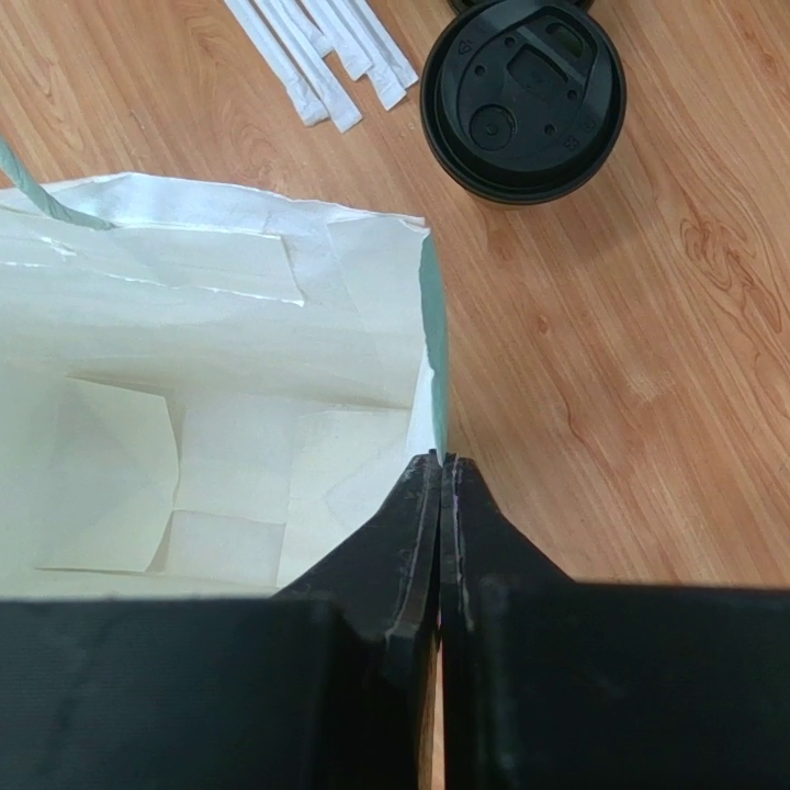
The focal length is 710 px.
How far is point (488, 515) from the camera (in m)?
0.110
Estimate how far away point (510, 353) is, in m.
0.401
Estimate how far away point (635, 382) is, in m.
0.401
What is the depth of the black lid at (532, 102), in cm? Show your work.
Actual span ≈ 8.8 cm
Edges: (420, 102), (625, 102)
Span in the image = 625 - 420 = 205 px
Distance from the camera = focal length * actual span / span in the image = 710 * 8.8 / 205 = 30.5 cm
